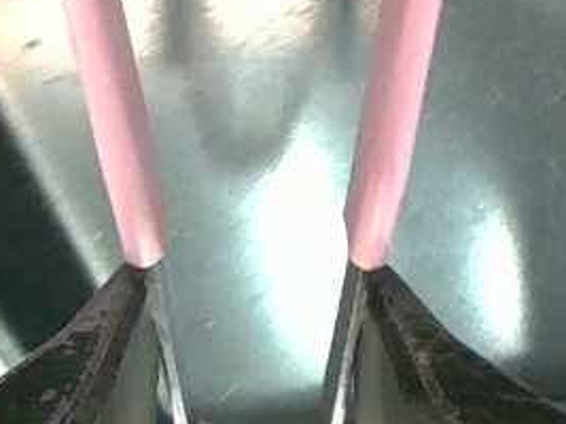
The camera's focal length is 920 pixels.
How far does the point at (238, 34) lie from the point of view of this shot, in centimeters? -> About 15.3 cm from the camera.
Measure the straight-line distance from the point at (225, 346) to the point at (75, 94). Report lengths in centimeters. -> I'd say 8.2 cm.
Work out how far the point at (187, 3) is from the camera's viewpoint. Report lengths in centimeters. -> Depth: 14.8 cm.
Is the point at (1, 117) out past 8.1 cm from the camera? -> Yes.
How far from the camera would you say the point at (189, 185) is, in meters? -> Depth: 0.180 m.
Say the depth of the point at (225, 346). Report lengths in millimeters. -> Around 220 mm.
